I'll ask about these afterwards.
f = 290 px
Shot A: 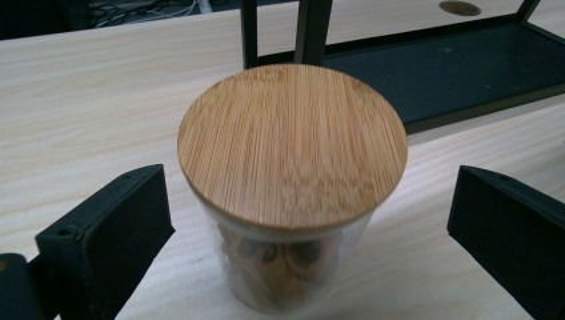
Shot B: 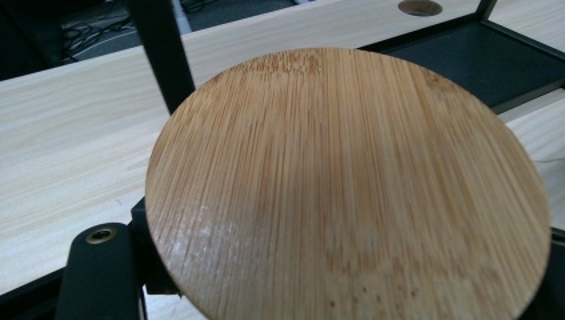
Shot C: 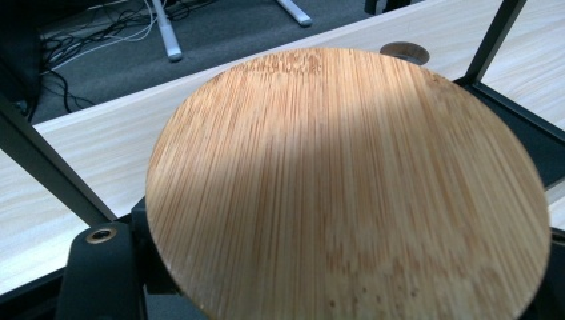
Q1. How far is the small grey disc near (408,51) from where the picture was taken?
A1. 321mm

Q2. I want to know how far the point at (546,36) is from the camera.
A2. 310mm

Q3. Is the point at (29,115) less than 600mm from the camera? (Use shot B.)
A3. yep

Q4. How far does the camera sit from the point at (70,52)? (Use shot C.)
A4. 1551mm

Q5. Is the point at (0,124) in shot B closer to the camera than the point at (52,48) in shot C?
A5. yep

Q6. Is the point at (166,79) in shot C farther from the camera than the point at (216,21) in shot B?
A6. nope

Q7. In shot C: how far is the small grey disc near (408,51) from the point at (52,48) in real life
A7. 1959mm

